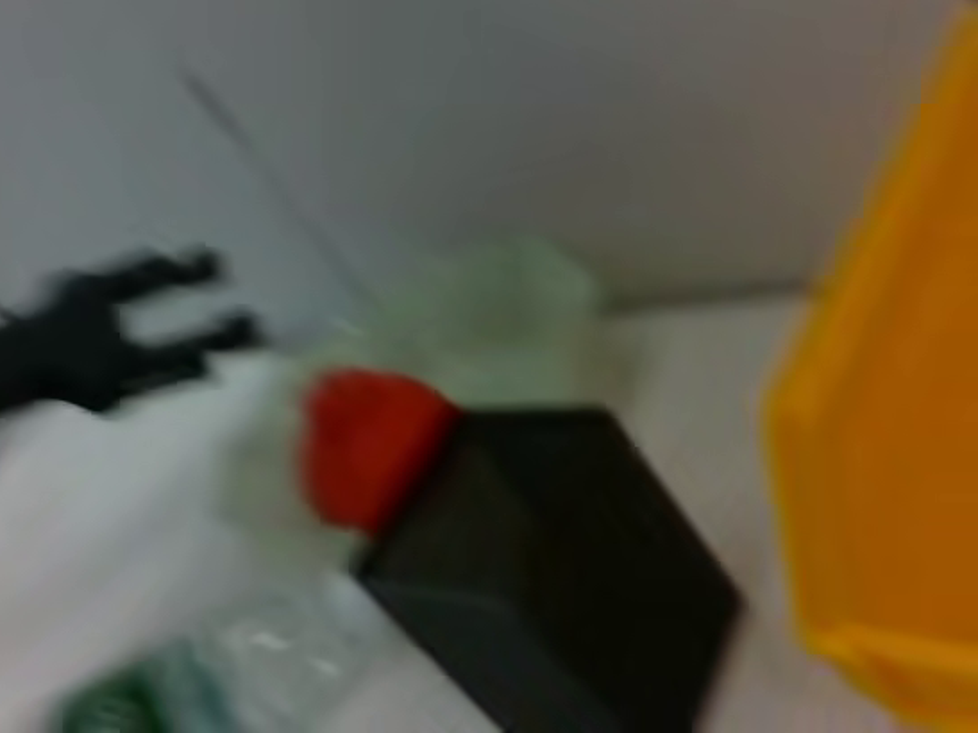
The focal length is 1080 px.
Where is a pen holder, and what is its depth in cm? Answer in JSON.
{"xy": [569, 571], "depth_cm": 32.7}
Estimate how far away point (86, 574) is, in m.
0.713
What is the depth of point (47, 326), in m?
0.485
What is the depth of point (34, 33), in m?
0.661
